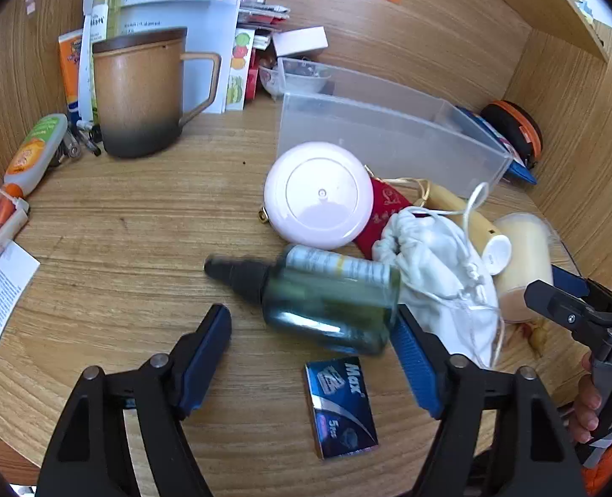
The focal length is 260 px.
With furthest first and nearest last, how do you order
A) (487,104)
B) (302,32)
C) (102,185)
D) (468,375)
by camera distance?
1. (487,104)
2. (302,32)
3. (102,185)
4. (468,375)

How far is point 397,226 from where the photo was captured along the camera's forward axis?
0.487 feet

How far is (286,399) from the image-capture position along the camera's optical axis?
0.343 ft

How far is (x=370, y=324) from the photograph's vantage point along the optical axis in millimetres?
94

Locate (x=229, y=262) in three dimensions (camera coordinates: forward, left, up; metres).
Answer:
(0.125, 0.038, -0.007)

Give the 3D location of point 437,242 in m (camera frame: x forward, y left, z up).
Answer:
(0.132, -0.073, 0.003)

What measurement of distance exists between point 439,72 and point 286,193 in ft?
1.508

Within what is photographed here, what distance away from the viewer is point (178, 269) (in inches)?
5.35

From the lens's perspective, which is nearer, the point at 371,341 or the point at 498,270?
the point at 371,341

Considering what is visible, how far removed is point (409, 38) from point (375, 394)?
500 millimetres

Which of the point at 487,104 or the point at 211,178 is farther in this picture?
the point at 487,104

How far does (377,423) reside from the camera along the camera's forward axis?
0.102m

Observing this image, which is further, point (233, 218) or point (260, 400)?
point (233, 218)

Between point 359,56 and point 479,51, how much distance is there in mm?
264

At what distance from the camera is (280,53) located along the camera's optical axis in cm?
27.2

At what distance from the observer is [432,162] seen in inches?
8.64

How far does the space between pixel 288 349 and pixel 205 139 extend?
213 mm

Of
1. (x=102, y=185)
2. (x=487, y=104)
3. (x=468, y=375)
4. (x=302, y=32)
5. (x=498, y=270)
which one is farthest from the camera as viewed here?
(x=487, y=104)

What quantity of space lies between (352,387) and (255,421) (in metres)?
0.047

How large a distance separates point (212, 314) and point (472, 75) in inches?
23.25

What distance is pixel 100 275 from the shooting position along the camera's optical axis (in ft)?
0.388

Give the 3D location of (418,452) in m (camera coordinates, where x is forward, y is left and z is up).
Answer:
(0.092, -0.056, -0.104)

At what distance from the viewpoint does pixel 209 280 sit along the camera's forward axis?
137 mm
